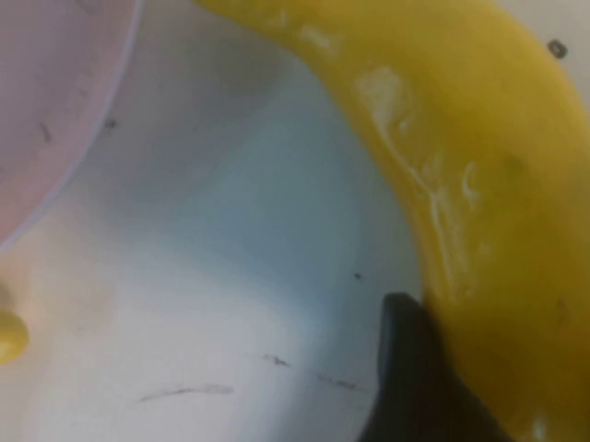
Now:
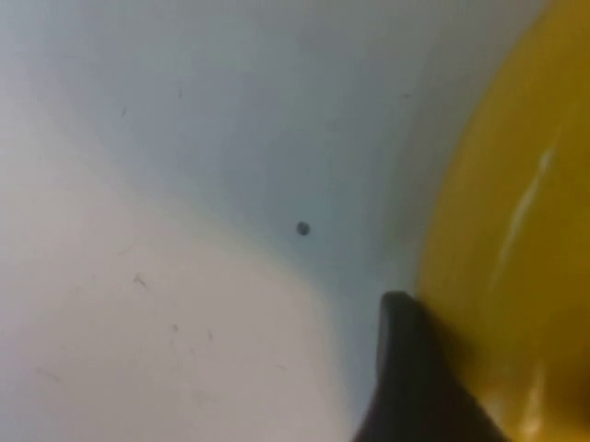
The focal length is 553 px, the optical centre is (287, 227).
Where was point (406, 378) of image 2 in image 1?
on the gripper
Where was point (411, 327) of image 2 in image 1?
on the gripper
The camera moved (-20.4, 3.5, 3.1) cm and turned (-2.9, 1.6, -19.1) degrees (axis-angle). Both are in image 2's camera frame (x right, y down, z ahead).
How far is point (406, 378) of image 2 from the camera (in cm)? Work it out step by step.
Match in image 1: it moves with the camera, so can't triangulate
Depth ≈ 8.3 cm
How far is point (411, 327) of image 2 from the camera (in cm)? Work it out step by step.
Match in image 1: it moves with the camera, so can't triangulate
Depth ≈ 9.9 cm
